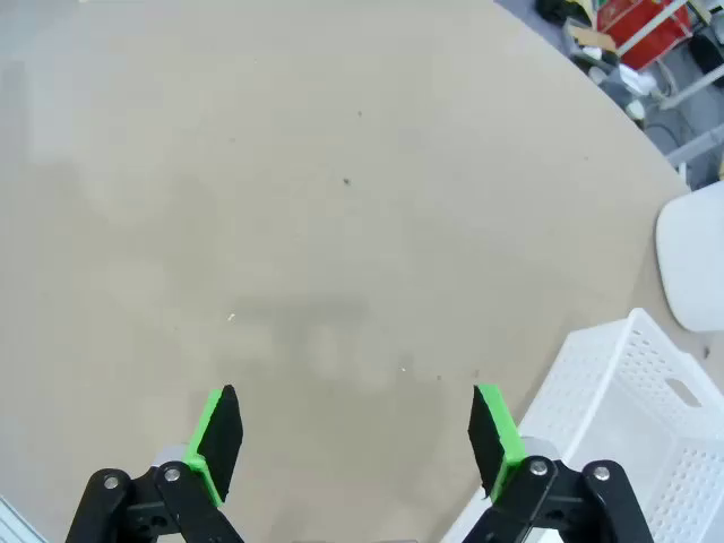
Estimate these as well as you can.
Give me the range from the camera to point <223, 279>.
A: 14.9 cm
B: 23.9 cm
B: 23.9 cm
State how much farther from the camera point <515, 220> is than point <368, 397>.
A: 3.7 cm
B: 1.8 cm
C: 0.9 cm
A: 3.7 cm
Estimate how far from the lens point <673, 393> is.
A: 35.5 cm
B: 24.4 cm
B: 24.4 cm
